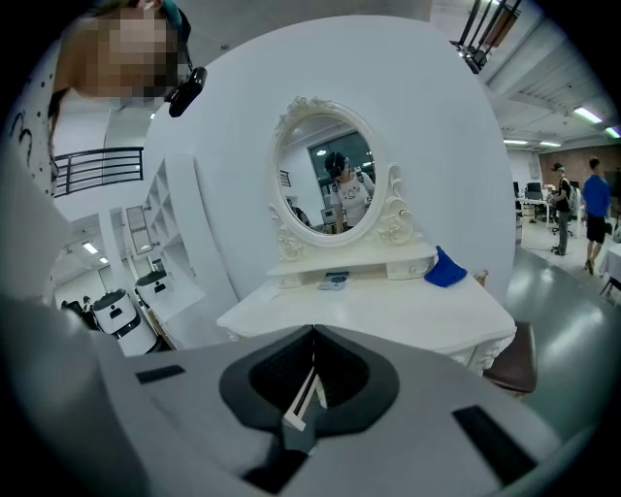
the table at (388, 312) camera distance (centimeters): 36.6
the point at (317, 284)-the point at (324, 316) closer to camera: point at (324, 316)
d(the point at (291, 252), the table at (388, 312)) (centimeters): 53.7
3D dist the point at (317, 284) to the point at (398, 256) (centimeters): 35.6
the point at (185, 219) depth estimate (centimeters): 86.5
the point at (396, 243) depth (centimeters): 55.1
